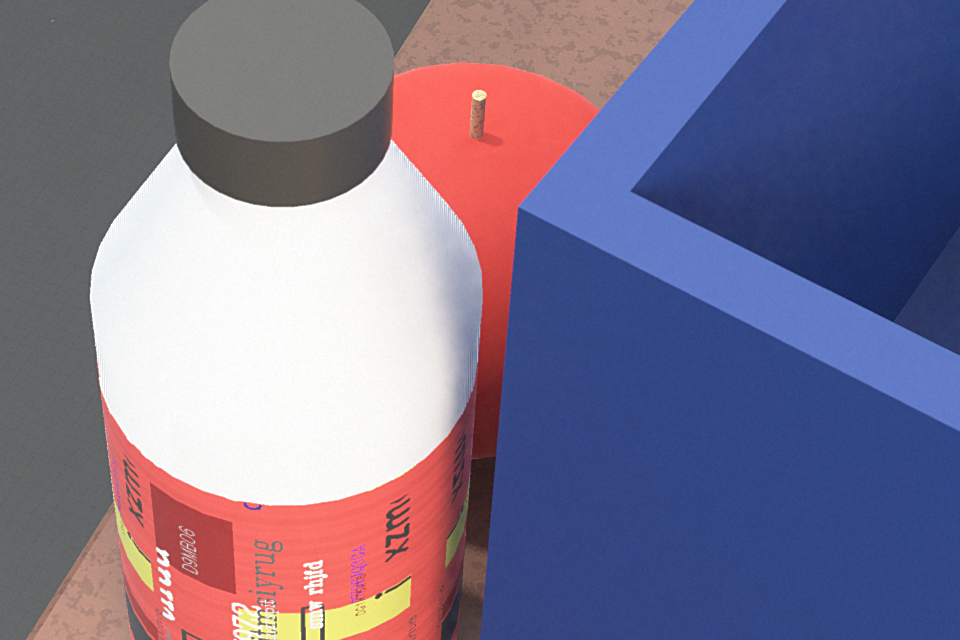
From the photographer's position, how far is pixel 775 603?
326 millimetres

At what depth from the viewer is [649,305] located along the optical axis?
0.979 ft

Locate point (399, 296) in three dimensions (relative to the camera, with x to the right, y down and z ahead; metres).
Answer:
(-0.011, -0.003, 0.351)

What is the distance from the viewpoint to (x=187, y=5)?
1706 mm

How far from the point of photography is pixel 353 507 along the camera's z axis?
1.209ft

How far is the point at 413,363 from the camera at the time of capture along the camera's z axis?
35.5cm

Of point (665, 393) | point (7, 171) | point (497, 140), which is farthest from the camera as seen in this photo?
point (7, 171)

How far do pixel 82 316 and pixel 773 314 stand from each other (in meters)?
1.27

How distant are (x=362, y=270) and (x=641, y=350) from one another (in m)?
0.06

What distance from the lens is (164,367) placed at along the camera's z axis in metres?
0.35

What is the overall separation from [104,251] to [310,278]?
0.04m

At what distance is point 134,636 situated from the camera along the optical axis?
1.400 ft

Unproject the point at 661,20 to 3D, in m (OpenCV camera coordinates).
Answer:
(0.041, -0.068, 0.563)

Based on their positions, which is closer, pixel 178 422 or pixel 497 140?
pixel 178 422

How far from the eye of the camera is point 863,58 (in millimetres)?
377

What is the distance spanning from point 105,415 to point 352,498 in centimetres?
4.2

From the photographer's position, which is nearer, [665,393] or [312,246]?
[665,393]
